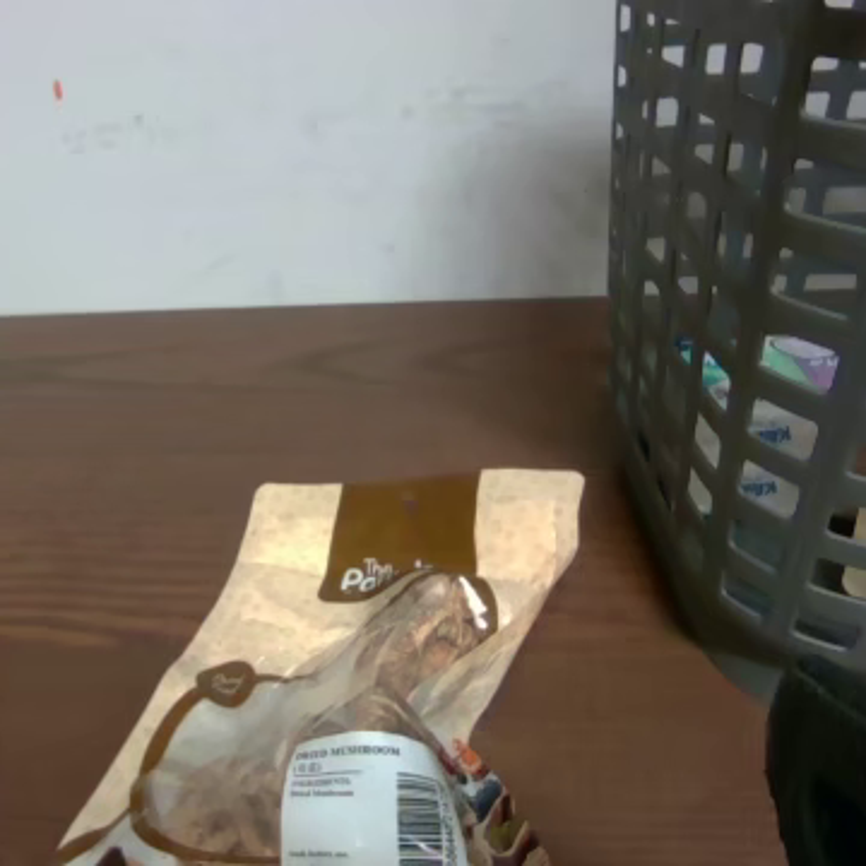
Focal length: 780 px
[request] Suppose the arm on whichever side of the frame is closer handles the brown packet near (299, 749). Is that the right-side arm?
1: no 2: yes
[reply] 1
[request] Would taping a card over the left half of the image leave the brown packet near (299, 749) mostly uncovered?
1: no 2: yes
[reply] 1
